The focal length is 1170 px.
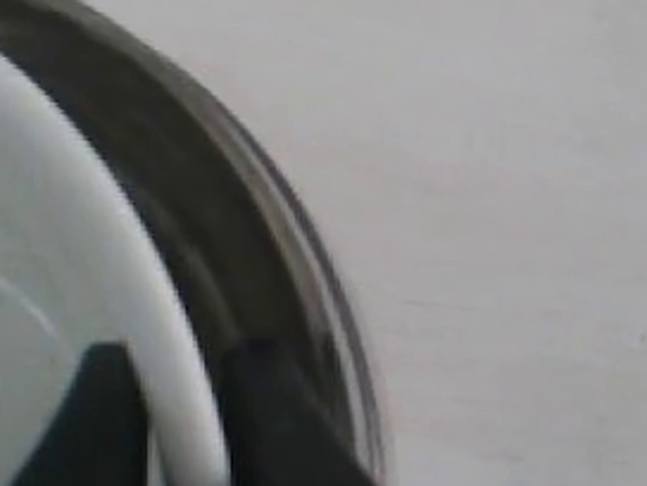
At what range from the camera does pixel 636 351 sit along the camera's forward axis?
208 millimetres

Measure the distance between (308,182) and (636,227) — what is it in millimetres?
57

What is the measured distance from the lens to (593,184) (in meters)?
0.212

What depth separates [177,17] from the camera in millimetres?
227

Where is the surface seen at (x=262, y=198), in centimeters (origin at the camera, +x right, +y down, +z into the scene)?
(-1.1, -0.8, 21.9)

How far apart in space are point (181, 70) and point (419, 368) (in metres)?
0.072

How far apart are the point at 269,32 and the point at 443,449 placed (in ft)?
0.270

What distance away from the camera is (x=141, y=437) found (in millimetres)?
97

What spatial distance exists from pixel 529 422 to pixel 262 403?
115 millimetres

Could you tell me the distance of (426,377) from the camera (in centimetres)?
21.2

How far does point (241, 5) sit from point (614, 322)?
0.089 m

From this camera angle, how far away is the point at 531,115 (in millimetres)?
215

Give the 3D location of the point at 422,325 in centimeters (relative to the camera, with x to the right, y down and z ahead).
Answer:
(1.7, 1.4, 21.3)

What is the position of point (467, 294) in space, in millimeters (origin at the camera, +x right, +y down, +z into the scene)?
(25, 9, 213)

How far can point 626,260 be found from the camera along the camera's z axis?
0.688 feet

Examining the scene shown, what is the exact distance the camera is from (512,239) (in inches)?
8.38

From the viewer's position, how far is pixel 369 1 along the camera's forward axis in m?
0.222
